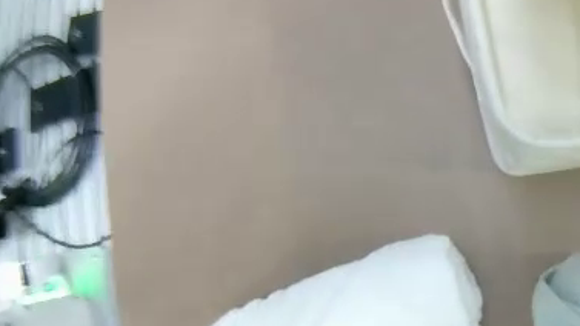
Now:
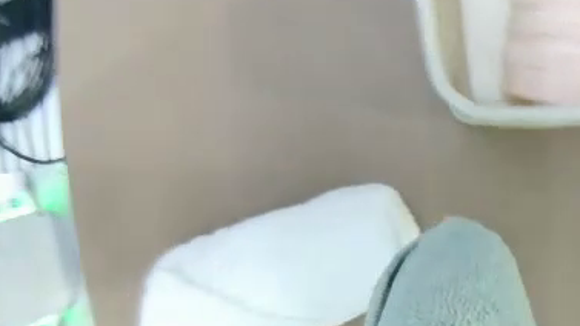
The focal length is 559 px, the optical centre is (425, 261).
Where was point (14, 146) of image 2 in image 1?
[48, 231]
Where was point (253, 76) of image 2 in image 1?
[301, 143]
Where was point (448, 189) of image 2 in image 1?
[499, 241]
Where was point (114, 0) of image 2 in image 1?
[159, 75]
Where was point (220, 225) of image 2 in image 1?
[273, 291]
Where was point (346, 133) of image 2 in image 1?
[397, 192]
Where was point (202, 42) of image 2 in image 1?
[249, 112]
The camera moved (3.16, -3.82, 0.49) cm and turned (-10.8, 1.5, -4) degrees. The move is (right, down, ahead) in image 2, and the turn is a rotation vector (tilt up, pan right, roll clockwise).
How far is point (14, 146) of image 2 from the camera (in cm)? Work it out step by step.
In image 1: (48, 231)
Lens distortion: too large to triangulate
Depth by eye ~ 57.1 cm
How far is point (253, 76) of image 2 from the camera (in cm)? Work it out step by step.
In image 1: (301, 143)
Lens distortion: too large to triangulate
Depth by eye ~ 39.2 cm
